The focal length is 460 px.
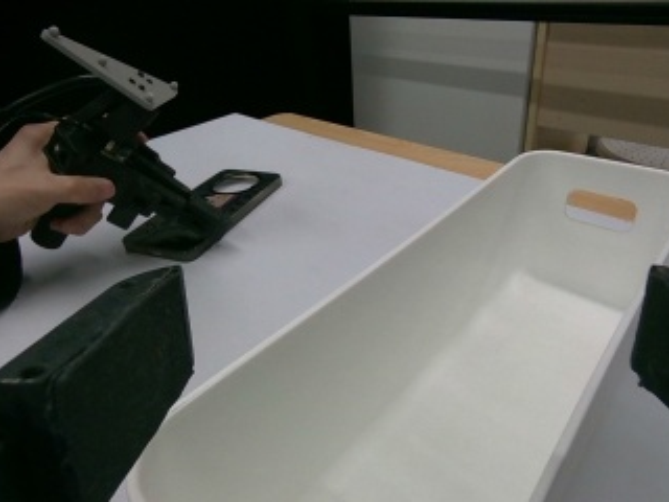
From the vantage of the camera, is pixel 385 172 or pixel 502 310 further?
pixel 385 172

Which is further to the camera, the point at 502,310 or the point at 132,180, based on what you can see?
the point at 132,180

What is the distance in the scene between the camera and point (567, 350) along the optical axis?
0.845 ft

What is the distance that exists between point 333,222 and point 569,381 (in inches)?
9.61

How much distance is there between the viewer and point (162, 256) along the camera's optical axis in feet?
1.302

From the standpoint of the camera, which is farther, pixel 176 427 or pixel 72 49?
pixel 72 49

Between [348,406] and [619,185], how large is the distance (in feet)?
0.653

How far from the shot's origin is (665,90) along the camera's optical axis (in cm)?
116.5

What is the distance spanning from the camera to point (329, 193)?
1.559 feet

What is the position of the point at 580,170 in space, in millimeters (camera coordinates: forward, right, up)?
(263, 149, 49)

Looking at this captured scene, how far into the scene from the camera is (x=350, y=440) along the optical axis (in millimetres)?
216

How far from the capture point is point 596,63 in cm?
126.2

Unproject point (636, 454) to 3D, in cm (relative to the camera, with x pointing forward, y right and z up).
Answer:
(20.3, 14.3, -9.6)

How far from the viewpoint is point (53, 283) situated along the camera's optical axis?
1.258 feet

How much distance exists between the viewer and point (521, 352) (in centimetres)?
26.0

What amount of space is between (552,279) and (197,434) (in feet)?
0.827

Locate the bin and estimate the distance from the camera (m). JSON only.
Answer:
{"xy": [469, 354], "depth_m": 0.263}

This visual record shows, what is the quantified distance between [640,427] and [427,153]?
43.8 cm

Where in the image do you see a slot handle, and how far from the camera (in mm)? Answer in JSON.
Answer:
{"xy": [603, 208], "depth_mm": 409}

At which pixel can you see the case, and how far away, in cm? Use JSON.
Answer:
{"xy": [260, 183], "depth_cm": 49.0}
